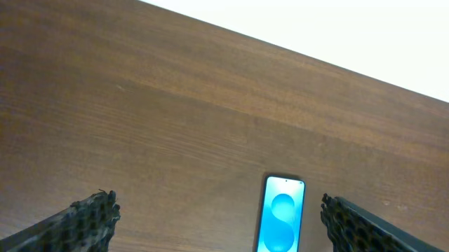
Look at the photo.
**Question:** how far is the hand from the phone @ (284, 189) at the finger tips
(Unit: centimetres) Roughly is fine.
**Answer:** Around 34cm

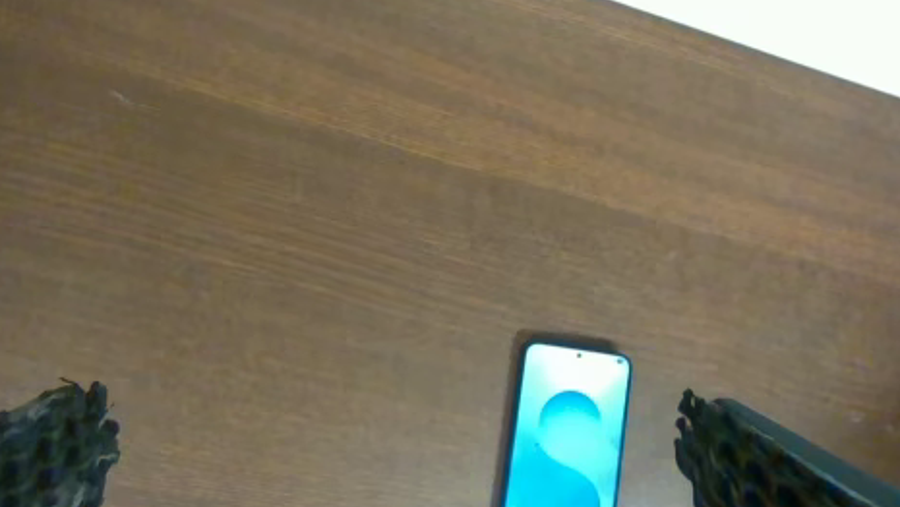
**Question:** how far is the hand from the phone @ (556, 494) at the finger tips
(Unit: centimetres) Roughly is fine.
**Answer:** Around 35cm

